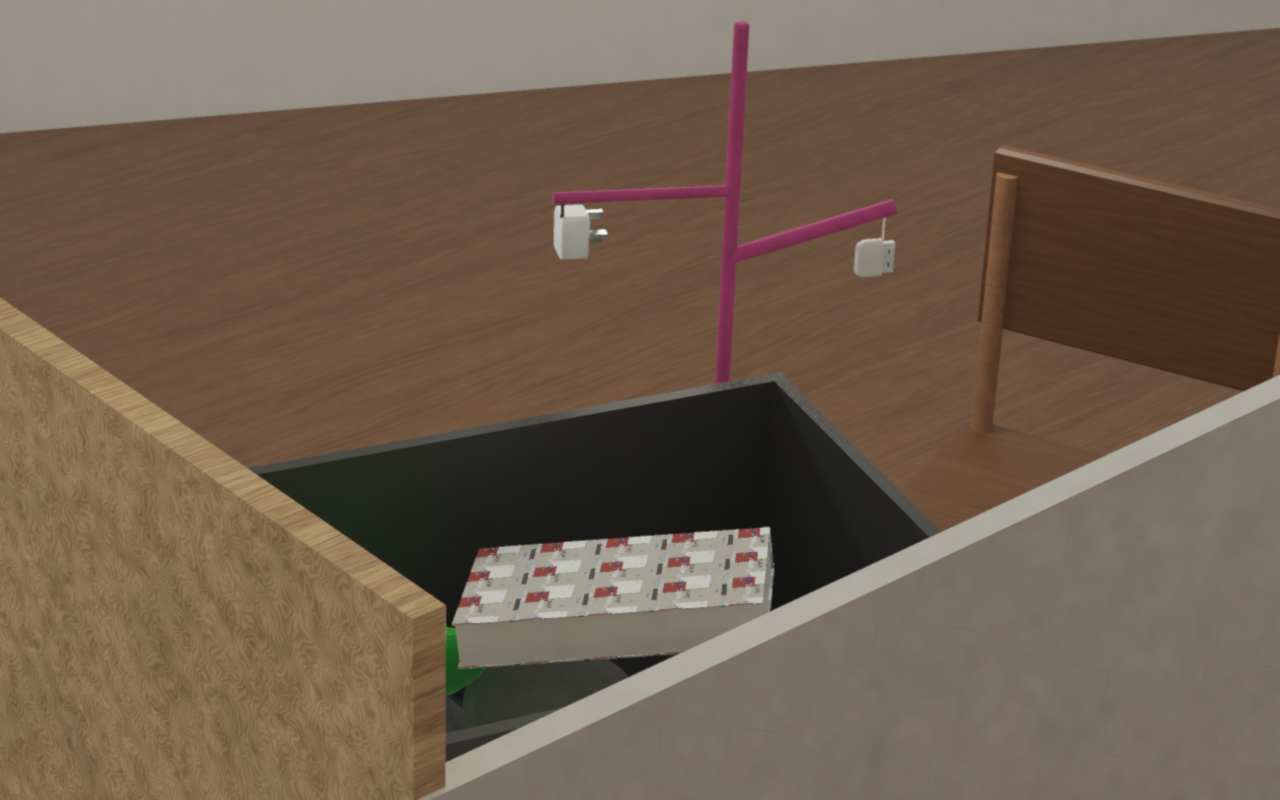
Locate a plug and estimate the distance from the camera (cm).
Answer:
(874, 257), 245.6 cm

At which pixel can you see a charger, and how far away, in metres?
(575,231), 2.371 metres

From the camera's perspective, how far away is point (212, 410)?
4.616m

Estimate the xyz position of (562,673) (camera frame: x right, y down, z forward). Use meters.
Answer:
(-0.061, 0.217, 2.245)

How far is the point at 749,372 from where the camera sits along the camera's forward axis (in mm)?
4795

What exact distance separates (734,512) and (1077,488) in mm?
720

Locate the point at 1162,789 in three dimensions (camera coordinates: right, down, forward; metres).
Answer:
(0.353, 0.263, 1.918)

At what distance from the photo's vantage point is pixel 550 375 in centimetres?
476.1

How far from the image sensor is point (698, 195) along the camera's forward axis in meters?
2.385

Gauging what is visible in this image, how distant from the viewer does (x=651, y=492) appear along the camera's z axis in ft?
7.744

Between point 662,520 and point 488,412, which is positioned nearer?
point 662,520

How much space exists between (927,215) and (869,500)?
3.198 m

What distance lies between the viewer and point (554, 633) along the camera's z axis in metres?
2.069

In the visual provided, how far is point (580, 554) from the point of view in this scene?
2182 millimetres

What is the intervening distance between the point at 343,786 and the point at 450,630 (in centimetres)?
79.6

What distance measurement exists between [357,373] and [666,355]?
0.527 m

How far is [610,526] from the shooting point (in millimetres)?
2359

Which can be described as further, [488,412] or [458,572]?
[488,412]

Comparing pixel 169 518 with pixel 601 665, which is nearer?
pixel 169 518
